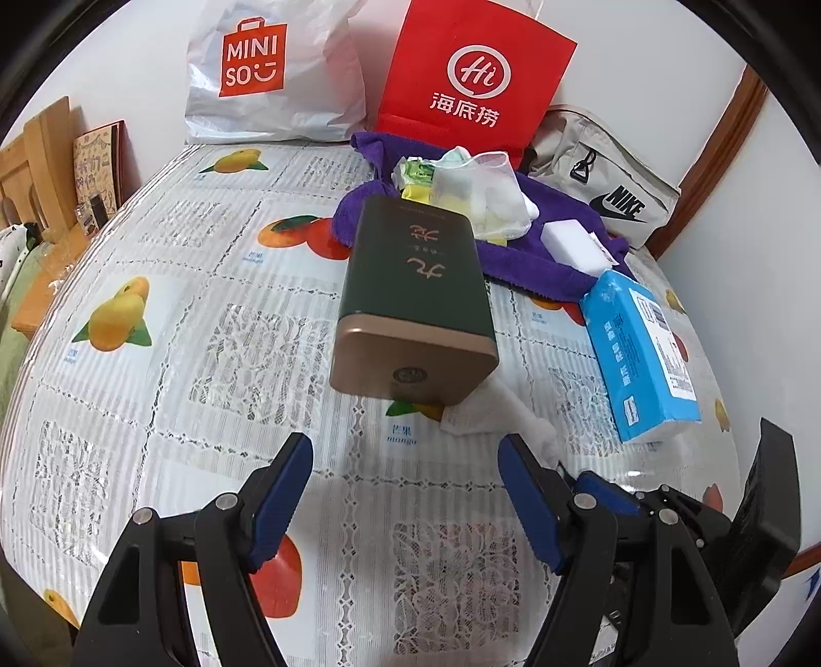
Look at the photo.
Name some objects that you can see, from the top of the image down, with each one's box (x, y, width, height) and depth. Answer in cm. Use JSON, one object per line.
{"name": "white Nike bag", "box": [530, 106, 150, 142], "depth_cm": 37.7}
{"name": "purple towel", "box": [332, 132, 301, 170], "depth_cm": 24.6}
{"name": "green snack packet", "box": [392, 157, 43, 34], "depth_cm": 30.1}
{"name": "dark green tin box", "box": [330, 195, 168, 210], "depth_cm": 14.2}
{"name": "blue carton box", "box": [580, 270, 120, 173], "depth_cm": 18.8}
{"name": "white cloth", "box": [440, 369, 123, 99], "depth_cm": 19.7}

